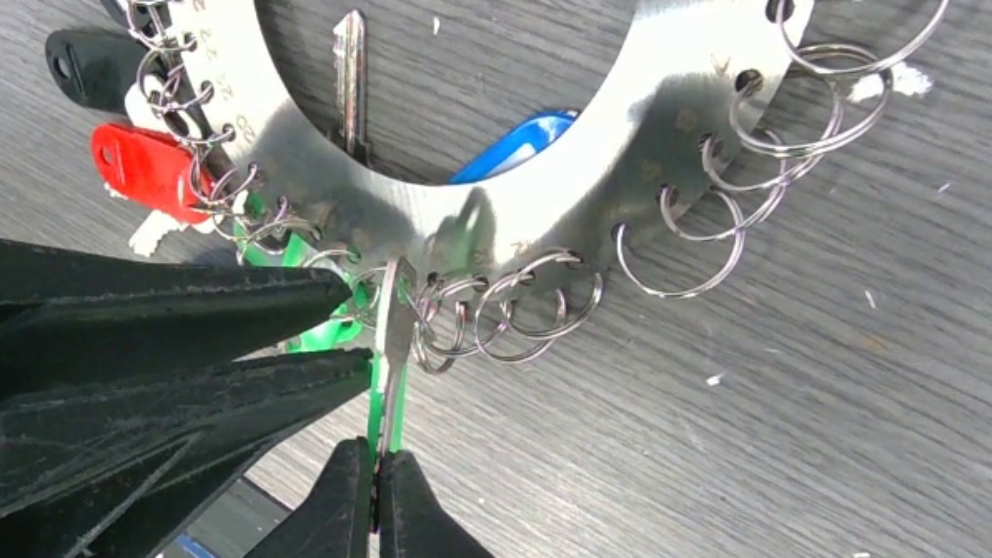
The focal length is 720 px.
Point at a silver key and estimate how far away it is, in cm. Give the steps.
Position in the image: (350, 32)
Edges: (349, 14), (351, 154)
Apparent span = √((351 - 349)² + (154 - 14)²) = 140 px
Real span ≈ 3.0 cm
Depth = focal length × real span / apparent span = 720 × 3.0 / 140 = 15.4 cm
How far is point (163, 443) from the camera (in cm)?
13.0
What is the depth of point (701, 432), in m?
0.159
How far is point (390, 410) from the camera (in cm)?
14.2
